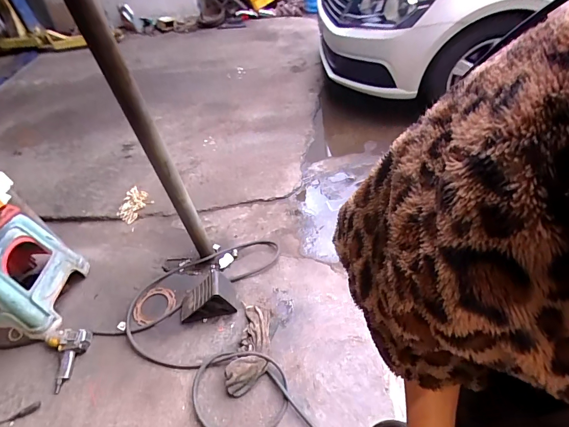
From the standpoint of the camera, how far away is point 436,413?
0.360 metres

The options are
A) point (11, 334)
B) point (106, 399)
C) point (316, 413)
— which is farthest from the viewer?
point (11, 334)

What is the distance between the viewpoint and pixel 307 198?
6.626ft

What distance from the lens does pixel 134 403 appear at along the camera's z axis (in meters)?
1.318

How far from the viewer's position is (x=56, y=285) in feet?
5.015

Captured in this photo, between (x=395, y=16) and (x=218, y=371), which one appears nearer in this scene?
(x=218, y=371)

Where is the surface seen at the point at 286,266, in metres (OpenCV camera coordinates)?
(0.011, 0.262, 1.695)

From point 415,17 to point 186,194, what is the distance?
4.594 ft

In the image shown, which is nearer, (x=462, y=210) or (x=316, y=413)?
(x=462, y=210)

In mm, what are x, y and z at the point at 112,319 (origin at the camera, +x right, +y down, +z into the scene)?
(-772, 476, 1554)

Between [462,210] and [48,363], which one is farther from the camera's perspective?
[48,363]

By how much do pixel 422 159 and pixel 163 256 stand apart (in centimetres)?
180.0

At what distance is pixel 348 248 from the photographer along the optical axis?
0.324m

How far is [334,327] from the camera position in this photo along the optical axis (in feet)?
4.706

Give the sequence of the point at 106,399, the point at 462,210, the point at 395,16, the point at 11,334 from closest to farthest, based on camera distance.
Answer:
the point at 462,210, the point at 106,399, the point at 11,334, the point at 395,16

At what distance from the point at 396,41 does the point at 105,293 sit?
1902 millimetres

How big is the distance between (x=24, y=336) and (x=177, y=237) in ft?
2.636

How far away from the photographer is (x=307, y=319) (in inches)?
57.53

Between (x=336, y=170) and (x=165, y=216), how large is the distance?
107.9 cm

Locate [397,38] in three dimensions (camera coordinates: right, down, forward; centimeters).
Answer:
(57.0, -88.7, 174.9)

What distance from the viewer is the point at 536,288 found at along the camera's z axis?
0.171 metres

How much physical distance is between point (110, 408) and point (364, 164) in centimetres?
173.1

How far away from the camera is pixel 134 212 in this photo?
6.668 ft
